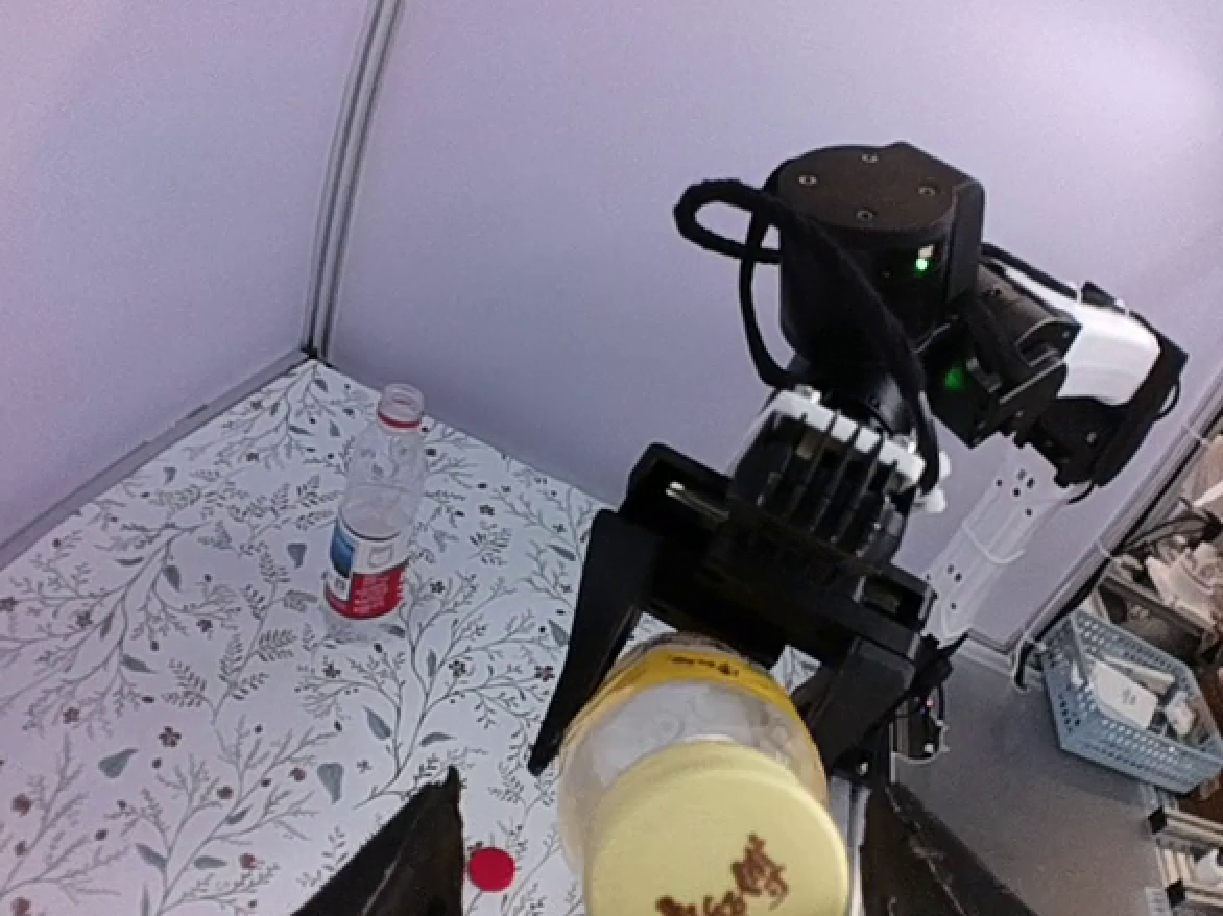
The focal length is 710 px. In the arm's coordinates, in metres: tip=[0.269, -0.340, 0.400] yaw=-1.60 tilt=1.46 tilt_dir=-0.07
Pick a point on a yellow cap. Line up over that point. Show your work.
Yellow cap: pixel (716, 866)
Going straight down, the gripper lands at: (663, 820)
Gap right in the picture ≈ -0.003 m
Gap up in the picture ≈ -0.019 m
Picture right, in the arm's axes = (cos(yaw), sin(yaw)) = (cos(-1.60), sin(-1.60)) = (-0.029, -1.000)
Picture up, in the arm's axes = (-sin(yaw), cos(yaw)) = (1.000, -0.029)
Move = gap right × picture right + gap up × picture up = -0.003 × (-0.029, -1.000) + (-0.019) × (1.000, -0.029) = (-0.019, 0.004) m
New position = tip + move = (0.269, -0.340) + (-0.019, 0.004) = (0.250, -0.336) m
Length of the move = √((-0.019)² + 0.004²) = 0.019 m
Lined up to begin with (within 0.02 m)? 0.019 < 0.02, so yes
